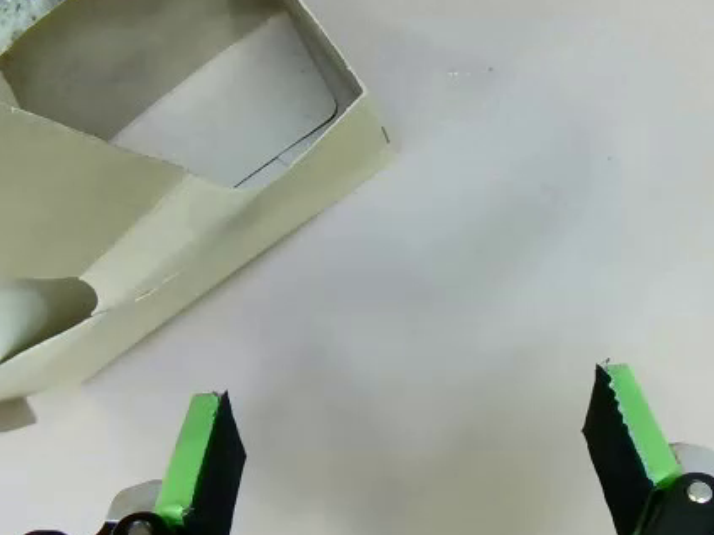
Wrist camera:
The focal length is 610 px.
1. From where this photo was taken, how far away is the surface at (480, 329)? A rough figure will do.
23 centimetres
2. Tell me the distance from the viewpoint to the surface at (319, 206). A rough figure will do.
23 centimetres
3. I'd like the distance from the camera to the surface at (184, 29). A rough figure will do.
22 centimetres
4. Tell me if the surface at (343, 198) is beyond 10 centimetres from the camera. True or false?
true
